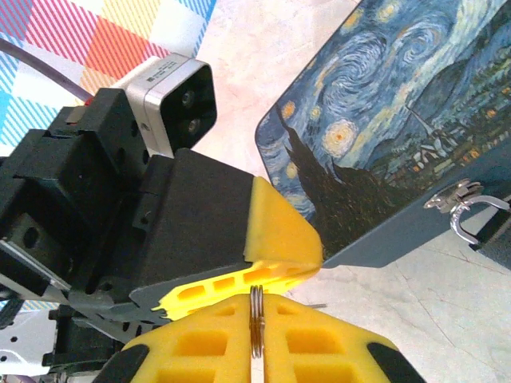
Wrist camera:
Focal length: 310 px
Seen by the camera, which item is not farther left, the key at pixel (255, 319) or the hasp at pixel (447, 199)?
the hasp
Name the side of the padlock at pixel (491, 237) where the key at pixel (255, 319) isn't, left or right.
right
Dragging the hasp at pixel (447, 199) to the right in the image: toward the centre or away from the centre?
away from the centre
